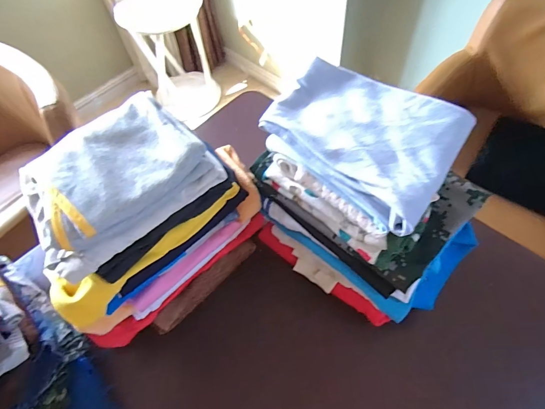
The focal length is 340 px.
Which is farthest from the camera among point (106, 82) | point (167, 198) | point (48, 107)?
point (106, 82)

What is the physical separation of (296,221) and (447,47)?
1424 millimetres

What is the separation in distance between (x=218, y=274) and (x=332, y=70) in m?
0.396

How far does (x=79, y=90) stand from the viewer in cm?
206.5

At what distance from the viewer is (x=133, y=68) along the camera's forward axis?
2160 millimetres

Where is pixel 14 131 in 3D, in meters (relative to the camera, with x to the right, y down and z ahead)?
(-1.080, -0.307, 1.423)

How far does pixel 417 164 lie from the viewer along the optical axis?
39.3 centimetres

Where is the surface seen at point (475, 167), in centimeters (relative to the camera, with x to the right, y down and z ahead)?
(65.7, -12.1, 110.1)

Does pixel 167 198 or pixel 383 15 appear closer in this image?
pixel 167 198

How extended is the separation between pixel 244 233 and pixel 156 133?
25.4cm

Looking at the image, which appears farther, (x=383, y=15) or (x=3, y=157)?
(x=383, y=15)

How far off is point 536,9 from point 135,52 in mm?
1999

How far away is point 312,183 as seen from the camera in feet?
1.444

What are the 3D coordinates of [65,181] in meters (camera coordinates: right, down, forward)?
(-0.235, -0.026, 0.385)

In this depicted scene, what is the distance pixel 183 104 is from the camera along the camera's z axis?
6.713ft

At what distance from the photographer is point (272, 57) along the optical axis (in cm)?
201.0

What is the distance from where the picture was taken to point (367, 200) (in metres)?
0.396

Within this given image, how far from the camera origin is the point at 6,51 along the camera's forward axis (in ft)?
3.659

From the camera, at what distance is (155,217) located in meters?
0.418

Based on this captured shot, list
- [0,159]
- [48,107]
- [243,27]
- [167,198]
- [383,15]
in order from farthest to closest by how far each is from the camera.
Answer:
1. [243,27]
2. [383,15]
3. [0,159]
4. [48,107]
5. [167,198]

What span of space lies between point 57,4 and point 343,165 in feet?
6.702

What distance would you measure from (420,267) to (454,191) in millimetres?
126

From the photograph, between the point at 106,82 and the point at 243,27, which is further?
the point at 106,82
